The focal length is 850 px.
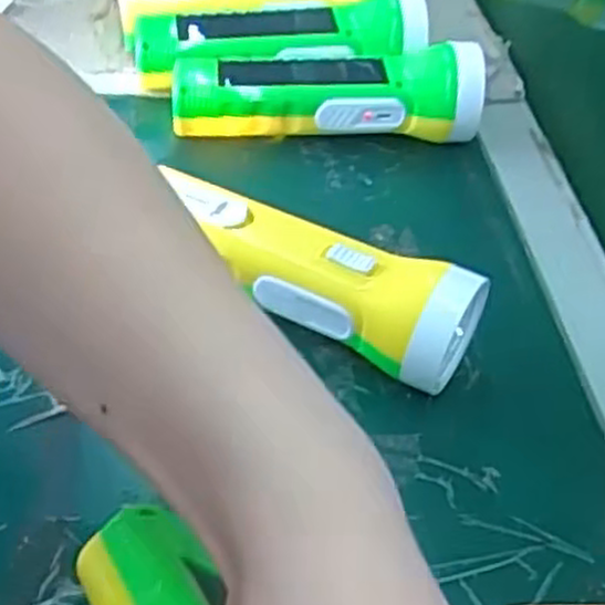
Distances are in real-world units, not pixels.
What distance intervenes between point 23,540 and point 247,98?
26.7cm

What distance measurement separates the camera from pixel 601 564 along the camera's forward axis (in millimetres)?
328

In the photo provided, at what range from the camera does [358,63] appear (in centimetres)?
49.4

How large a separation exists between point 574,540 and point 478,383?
0.263 feet

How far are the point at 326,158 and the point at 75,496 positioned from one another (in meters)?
0.25

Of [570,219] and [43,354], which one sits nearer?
[43,354]

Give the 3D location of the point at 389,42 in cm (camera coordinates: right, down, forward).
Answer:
(4.8, -14.6, 49.9)

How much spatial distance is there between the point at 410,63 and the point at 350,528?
0.38m

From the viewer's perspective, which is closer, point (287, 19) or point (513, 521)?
point (513, 521)

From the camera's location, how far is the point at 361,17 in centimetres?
51.3

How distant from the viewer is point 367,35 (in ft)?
1.63

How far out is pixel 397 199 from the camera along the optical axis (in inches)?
18.52

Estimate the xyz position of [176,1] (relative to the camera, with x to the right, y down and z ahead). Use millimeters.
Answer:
(-75, -178, 512)

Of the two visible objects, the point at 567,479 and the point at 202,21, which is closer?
the point at 567,479

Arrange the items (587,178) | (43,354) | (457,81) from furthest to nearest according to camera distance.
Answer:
1. (587,178)
2. (457,81)
3. (43,354)

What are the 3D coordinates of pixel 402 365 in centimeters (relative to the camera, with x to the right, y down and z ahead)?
(4.1, 2.6, 35.5)

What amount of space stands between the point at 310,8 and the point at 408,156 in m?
0.11

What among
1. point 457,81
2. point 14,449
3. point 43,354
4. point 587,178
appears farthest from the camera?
point 587,178

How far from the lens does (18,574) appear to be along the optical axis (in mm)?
289

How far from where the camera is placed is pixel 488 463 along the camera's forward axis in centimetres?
35.3

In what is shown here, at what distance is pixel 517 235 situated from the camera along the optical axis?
44.5cm

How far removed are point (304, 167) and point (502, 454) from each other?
7.89 inches

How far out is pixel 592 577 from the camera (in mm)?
324
